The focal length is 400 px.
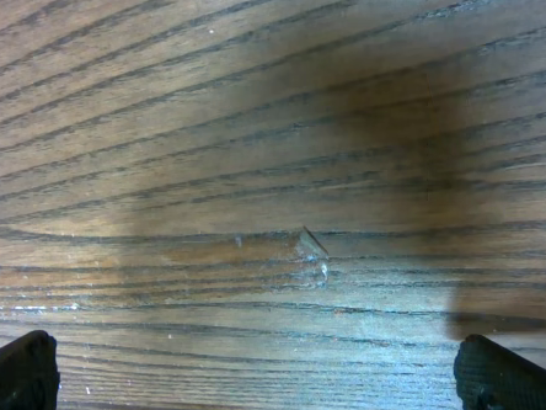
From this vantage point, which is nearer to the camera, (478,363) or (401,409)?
(478,363)

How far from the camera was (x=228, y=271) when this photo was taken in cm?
11.5

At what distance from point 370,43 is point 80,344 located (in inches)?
5.26

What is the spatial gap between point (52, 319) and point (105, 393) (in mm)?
34

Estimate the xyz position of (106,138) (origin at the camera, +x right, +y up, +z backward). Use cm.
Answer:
(-4.7, 1.9, -11.0)

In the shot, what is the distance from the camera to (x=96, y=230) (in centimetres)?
12.2

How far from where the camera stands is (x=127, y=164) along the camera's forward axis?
0.366ft

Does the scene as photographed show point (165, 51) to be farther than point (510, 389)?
Yes

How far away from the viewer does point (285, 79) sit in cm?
9.4

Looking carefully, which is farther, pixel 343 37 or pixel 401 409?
pixel 401 409

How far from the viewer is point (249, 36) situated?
0.093 m

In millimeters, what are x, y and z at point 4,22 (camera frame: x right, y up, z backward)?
(-73, 50, -107)

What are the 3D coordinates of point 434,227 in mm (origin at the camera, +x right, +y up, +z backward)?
(39, -5, -96)

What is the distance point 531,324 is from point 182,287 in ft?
0.308

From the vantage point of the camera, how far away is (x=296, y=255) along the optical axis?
108mm

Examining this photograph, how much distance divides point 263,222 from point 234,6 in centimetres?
5.3

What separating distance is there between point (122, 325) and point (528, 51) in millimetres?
134

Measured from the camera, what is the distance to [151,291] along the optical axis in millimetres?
124

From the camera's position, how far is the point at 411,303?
0.104 metres

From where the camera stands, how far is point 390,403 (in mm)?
115

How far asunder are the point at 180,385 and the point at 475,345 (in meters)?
0.094
